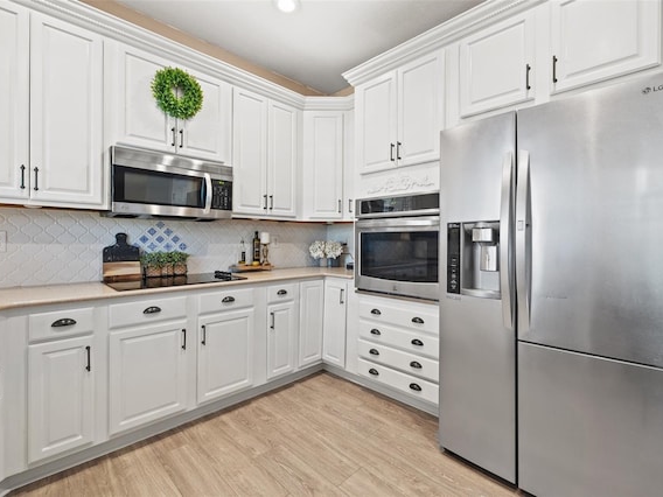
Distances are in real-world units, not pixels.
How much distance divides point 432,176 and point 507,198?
80 cm

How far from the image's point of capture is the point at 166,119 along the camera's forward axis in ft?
8.14

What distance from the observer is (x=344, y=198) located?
3384mm

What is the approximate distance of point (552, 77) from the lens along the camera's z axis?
1.82 m

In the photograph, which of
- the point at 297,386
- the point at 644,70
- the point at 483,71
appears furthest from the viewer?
the point at 297,386

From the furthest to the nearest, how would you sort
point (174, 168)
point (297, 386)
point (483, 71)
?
point (297, 386), point (174, 168), point (483, 71)

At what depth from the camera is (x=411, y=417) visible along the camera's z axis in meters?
2.43

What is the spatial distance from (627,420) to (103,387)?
256cm

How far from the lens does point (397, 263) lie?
2.52m

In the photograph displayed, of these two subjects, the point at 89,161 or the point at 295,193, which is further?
the point at 295,193

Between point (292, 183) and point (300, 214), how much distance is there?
31 centimetres

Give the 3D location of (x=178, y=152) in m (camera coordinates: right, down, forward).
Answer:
(-1.12, -0.71, 2.54)

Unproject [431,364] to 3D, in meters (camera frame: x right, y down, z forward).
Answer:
(0.68, 0.79, 2.31)

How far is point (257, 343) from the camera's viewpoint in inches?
107

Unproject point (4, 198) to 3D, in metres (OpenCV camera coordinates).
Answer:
(-1.77, -0.27, 1.91)

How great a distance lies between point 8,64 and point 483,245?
108 inches

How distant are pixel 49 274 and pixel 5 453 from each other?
104cm

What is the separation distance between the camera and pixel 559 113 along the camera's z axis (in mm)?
1546

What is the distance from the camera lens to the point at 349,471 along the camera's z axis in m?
1.86

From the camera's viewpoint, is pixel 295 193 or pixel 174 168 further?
pixel 295 193

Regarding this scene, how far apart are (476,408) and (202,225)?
8.20ft

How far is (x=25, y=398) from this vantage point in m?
1.74

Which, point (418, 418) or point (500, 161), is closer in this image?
point (500, 161)
